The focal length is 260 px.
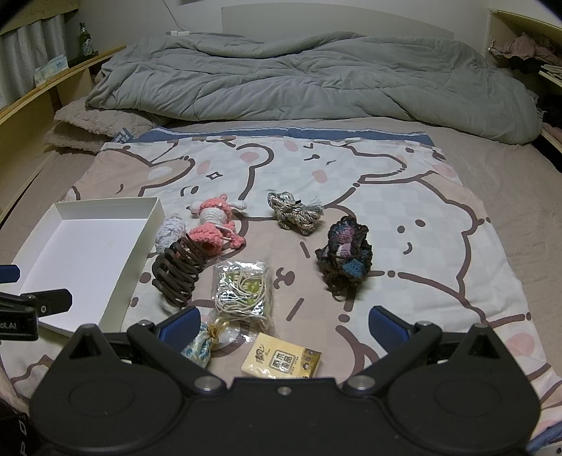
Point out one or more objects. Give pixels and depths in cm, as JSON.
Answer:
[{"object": "bear blanket", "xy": [404, 210], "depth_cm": 44.1}, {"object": "brown hair clip", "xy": [177, 274], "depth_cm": 31.6}]

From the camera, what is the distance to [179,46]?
75.7 centimetres

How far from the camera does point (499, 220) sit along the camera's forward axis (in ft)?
1.389

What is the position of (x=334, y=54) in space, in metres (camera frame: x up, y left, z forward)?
(0.748, -0.189, 0.823)

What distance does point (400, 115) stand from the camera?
732mm

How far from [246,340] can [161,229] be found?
204mm

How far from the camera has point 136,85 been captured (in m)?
0.622

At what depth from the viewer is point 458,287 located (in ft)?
1.072

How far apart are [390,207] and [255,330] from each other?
12.56 inches

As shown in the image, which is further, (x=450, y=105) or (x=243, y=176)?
(x=450, y=105)

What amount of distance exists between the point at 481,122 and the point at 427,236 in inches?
27.41

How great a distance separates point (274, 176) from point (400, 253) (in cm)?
28.8

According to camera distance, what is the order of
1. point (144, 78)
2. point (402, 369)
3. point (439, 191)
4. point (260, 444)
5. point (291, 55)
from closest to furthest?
point (260, 444), point (402, 369), point (439, 191), point (144, 78), point (291, 55)

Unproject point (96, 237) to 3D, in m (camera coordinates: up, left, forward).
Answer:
(0.013, 0.368, 0.412)

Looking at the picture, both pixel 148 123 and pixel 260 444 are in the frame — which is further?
pixel 148 123

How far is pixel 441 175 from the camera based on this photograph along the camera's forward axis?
487 mm

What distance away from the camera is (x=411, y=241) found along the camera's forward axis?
1.284 ft

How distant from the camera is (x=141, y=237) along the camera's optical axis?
36.2 centimetres
